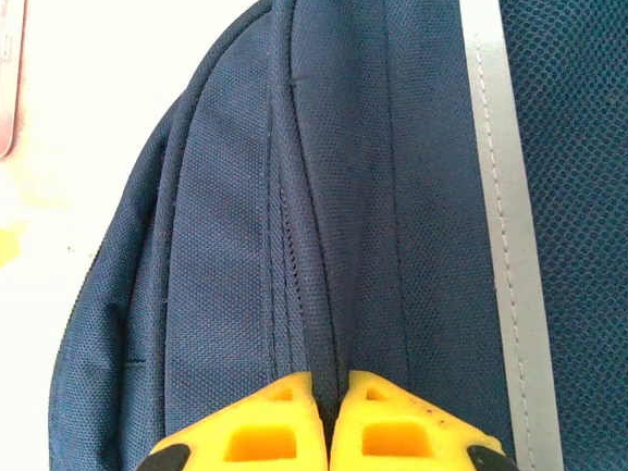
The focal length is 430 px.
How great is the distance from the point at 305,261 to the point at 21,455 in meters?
0.406

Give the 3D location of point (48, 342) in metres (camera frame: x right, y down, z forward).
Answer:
(-0.224, 0.090, 0.364)

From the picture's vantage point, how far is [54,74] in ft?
1.303

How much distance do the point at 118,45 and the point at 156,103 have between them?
7.3 centimetres

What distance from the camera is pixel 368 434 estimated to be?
0.225 ft

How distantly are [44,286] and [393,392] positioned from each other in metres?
0.384

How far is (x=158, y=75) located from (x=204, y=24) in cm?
5.6

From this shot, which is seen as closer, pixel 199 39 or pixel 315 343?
pixel 315 343

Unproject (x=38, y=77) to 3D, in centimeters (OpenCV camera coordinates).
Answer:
(-25.7, -14.7, 40.4)

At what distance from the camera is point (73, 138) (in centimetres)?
38.1

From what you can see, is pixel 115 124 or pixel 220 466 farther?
pixel 115 124

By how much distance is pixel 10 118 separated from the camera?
395 millimetres

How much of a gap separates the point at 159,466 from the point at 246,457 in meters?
0.016

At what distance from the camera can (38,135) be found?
396 mm

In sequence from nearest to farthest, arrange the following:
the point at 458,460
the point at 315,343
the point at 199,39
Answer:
1. the point at 458,460
2. the point at 315,343
3. the point at 199,39

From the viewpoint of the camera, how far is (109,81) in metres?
0.373

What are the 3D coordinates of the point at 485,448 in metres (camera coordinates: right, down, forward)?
(0.025, 0.031, 0.061)

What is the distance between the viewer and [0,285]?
39.2 cm

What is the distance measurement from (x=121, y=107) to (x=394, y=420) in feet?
1.216

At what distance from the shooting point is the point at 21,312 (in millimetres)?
379

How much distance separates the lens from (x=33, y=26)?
0.414m

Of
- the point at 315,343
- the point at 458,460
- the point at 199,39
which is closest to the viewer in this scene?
the point at 458,460

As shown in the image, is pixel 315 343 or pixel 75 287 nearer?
pixel 315 343
